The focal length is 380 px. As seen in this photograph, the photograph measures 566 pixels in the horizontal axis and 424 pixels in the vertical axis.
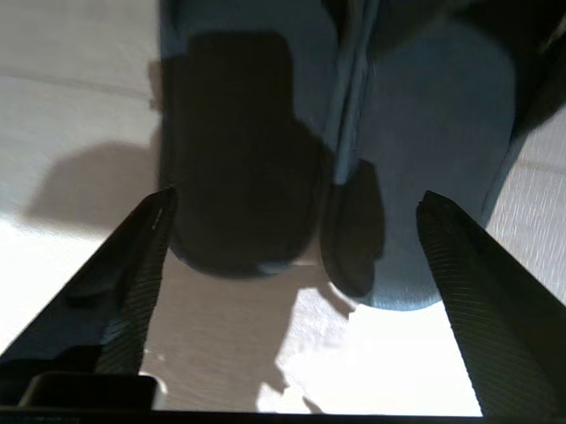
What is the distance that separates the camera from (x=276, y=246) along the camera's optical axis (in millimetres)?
201

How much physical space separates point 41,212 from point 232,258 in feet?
0.336

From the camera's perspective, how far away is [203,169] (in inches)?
7.65

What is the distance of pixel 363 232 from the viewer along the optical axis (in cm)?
20.0

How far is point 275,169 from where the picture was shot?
0.195m

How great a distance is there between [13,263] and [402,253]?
0.675 feet

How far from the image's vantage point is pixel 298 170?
0.642 ft

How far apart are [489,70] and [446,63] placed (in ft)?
0.073

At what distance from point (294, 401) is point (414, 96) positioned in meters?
0.174

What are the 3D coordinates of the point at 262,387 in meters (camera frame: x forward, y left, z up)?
(0.213, 0.012, -0.098)

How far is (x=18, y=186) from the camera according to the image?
0.192 meters

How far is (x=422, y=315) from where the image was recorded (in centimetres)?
21.1

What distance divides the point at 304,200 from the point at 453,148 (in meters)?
0.078

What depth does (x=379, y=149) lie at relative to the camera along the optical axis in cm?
19.3

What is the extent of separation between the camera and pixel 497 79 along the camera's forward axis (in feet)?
0.634

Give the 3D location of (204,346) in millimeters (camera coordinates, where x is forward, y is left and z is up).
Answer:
(209, 43, -74)

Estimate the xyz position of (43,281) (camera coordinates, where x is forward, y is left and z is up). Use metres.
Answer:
(0.200, 0.128, -0.037)

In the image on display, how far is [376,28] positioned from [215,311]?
0.538 ft
